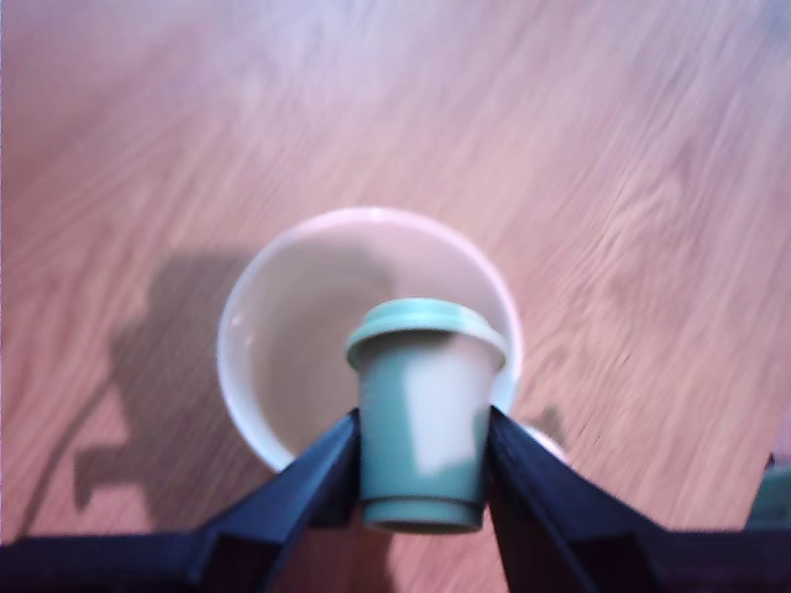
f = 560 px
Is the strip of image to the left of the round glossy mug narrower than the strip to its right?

Yes

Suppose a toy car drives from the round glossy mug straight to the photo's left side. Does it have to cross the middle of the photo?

No

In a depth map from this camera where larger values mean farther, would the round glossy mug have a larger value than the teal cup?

Yes

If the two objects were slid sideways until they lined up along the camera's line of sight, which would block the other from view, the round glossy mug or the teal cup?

The teal cup

